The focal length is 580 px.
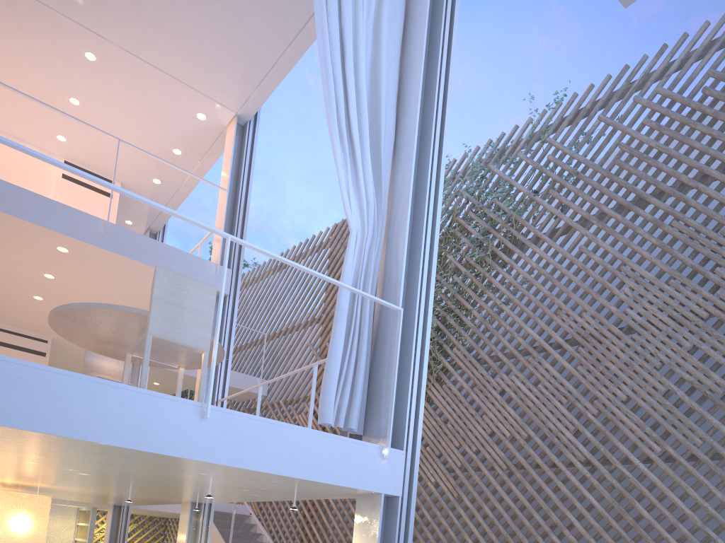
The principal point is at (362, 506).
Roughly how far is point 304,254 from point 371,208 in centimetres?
413

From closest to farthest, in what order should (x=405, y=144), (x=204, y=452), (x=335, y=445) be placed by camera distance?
(x=204, y=452), (x=335, y=445), (x=405, y=144)

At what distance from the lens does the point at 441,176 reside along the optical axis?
2214 millimetres

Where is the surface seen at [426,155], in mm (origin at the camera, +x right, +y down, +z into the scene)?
(242, -1321, 2198)

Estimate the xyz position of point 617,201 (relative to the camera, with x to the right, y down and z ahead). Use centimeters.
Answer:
(151, -180, 346)

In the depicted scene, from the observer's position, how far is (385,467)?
204 centimetres

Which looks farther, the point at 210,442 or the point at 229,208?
the point at 229,208

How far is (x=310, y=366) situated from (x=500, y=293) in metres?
1.96

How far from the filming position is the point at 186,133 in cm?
395

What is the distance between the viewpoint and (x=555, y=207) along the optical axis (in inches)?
151

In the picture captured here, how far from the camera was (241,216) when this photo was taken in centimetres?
374

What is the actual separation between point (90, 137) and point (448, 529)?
372 centimetres

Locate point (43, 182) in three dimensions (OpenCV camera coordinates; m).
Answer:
(-2.33, -2.37, 4.26)

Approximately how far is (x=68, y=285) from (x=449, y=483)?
284 centimetres

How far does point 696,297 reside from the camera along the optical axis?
120 inches

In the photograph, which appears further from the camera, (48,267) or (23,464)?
(48,267)

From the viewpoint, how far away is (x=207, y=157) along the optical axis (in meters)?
4.18

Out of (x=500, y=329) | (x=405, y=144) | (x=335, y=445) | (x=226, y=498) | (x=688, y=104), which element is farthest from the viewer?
(x=500, y=329)

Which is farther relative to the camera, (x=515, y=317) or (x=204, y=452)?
(x=515, y=317)

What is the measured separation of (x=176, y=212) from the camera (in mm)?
1576

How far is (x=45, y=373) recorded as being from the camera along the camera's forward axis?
4.62 ft

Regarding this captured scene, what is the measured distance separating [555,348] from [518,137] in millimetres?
1670

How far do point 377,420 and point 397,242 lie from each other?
665 mm
